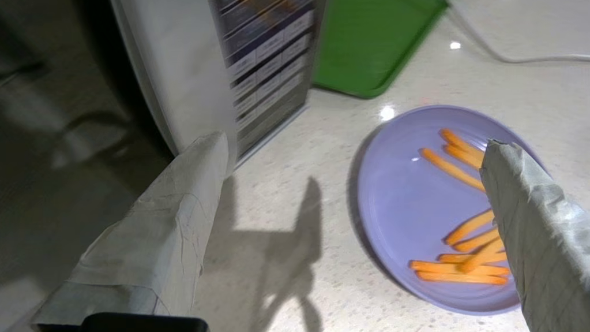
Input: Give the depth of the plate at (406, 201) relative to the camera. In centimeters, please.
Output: Looks like 34.0 cm.
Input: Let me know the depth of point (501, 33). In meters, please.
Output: Roughly 0.426 m.
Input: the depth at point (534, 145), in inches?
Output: 14.8 in, roughly.
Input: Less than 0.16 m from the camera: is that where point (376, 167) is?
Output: No.
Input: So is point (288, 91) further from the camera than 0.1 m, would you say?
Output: Yes.
